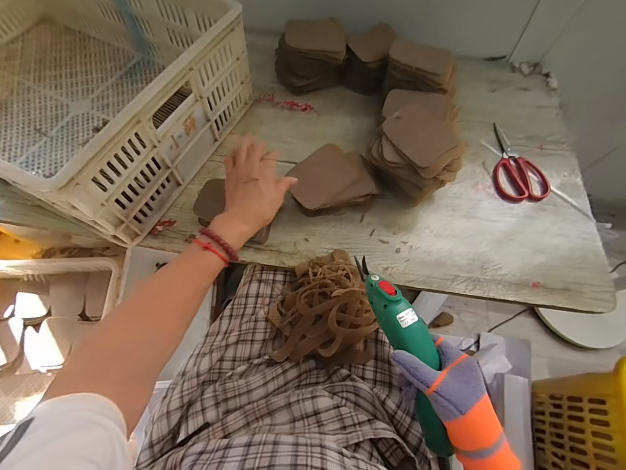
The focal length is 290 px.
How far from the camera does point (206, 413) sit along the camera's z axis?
1.296 ft

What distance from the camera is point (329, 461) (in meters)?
0.233

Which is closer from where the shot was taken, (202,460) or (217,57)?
(202,460)

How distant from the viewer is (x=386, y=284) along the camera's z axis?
0.357 metres

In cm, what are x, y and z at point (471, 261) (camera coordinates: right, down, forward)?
(27.6, 4.6, 50.3)

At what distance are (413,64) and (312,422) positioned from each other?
62.7 centimetres

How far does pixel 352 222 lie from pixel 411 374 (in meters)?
0.280

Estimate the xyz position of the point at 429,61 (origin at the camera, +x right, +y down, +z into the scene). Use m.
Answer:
(0.228, -0.340, 0.566)

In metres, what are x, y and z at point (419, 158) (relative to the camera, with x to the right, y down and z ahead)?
(0.170, -0.122, 0.459)

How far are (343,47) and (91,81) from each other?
57.1 cm

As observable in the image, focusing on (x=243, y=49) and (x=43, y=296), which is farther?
(x=43, y=296)

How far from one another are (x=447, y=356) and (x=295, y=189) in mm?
314

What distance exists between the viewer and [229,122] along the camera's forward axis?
1.988 feet

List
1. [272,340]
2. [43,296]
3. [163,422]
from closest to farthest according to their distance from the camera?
[163,422]
[272,340]
[43,296]

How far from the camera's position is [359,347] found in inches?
18.22

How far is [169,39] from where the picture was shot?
61.7 centimetres

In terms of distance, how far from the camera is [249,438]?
0.842 feet

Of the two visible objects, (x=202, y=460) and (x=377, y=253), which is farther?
(x=377, y=253)

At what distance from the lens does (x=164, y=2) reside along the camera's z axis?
547 millimetres

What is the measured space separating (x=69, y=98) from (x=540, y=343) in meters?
1.504

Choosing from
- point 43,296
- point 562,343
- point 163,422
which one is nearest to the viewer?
point 163,422

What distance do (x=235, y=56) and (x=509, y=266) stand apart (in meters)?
0.618

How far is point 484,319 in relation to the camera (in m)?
1.008
